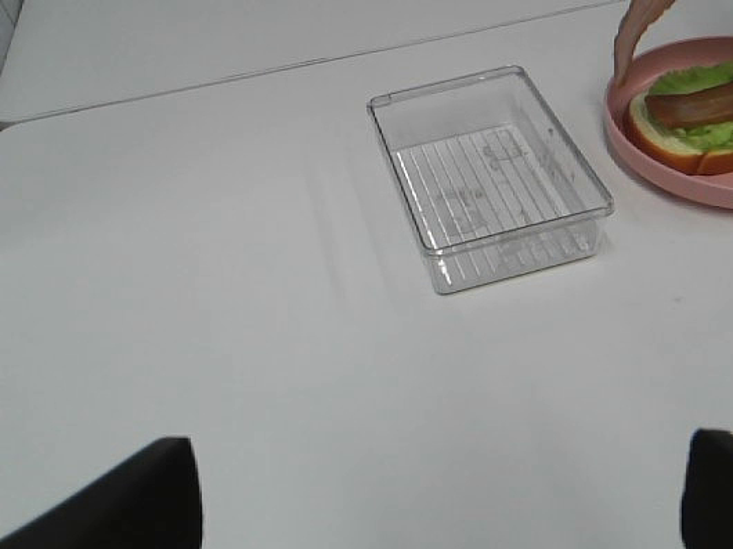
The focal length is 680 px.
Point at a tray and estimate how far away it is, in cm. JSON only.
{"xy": [491, 172], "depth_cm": 55.9}
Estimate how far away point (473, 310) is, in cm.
46.4
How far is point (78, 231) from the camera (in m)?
0.543
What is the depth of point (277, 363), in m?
0.446
